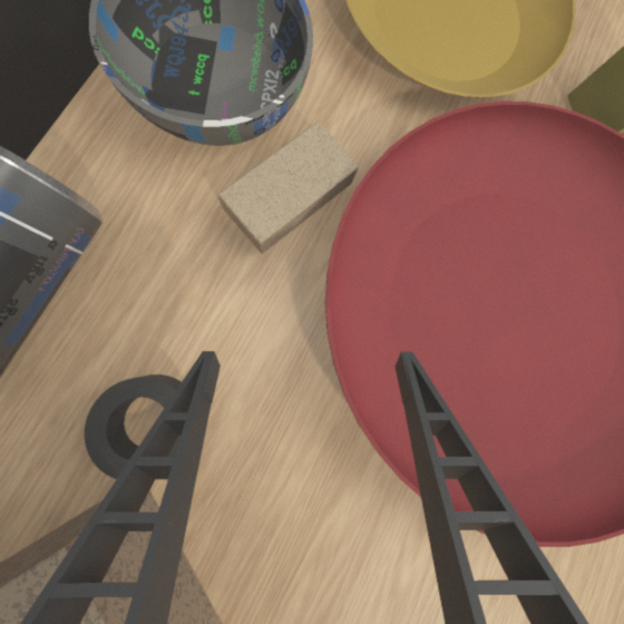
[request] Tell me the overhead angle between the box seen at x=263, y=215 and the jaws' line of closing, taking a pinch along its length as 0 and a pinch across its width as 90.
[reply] approximately 41 degrees
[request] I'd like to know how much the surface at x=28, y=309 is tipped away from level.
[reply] approximately 88 degrees
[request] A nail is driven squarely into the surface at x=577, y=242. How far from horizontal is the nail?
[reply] approximately 90 degrees
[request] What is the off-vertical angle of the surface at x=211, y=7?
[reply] approximately 38 degrees
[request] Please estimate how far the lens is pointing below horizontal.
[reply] approximately 81 degrees
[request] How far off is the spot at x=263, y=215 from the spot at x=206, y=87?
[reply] approximately 10.4 cm
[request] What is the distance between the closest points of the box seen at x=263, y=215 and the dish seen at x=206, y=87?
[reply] approximately 1.3 cm
